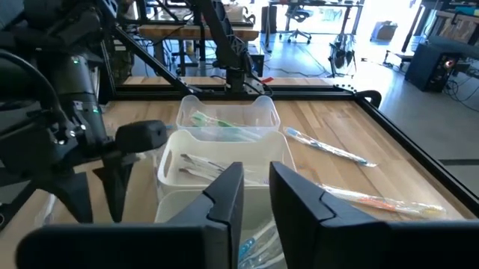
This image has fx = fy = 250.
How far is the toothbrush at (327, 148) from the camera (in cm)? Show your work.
True size ≈ 19.6 cm
Opposite edges: (283, 129), (371, 167)
Size in the image = sqrt((371 - 283)^2 + (167 - 129)^2) = 96 px
Distance = focal length * true size / size in the image = 250 * 19.6 / 96 = 51.0 cm
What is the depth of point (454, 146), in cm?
203.5
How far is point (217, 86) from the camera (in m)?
0.742
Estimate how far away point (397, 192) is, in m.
0.431
